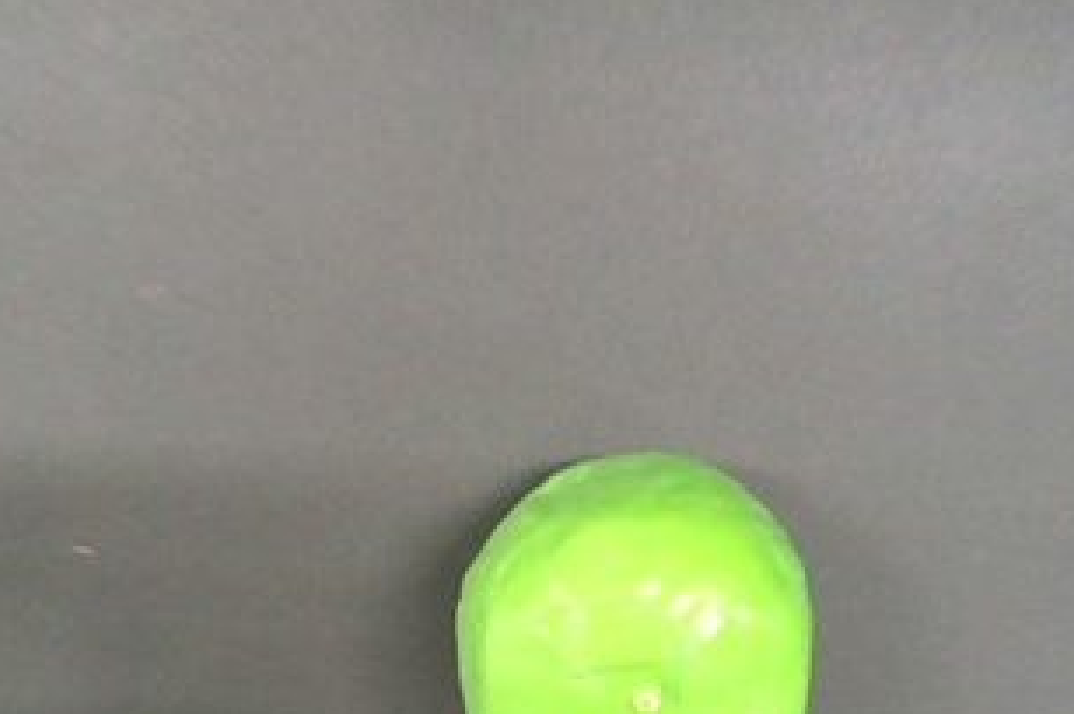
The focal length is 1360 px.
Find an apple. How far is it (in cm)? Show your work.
Pixel: (634, 649)
Endpoints: (456, 647), (813, 647)
Span in pixels = 813 - 456 = 357 px
Real span ~ 6.7 cm
Distance from the camera = focal length * real span / span in pixels = 1360 * 6.7 / 357 = 25.5 cm
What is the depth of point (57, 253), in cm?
30.8
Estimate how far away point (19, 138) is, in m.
0.30
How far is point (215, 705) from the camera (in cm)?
32.3
